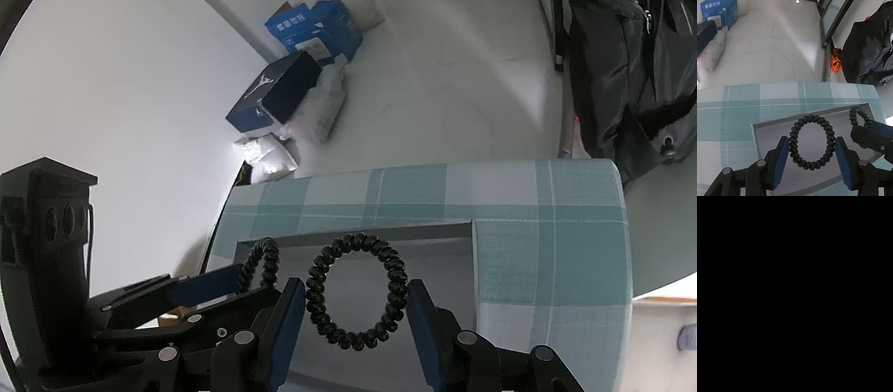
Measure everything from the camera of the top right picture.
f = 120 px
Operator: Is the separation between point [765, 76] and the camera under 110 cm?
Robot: Yep
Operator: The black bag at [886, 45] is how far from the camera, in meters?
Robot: About 0.259 m
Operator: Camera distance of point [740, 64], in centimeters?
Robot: About 75.5 cm
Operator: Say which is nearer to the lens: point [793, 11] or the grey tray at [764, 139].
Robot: The grey tray at [764, 139]
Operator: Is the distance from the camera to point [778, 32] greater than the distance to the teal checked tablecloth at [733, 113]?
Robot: Yep
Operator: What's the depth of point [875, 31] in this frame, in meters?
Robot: About 0.259 m
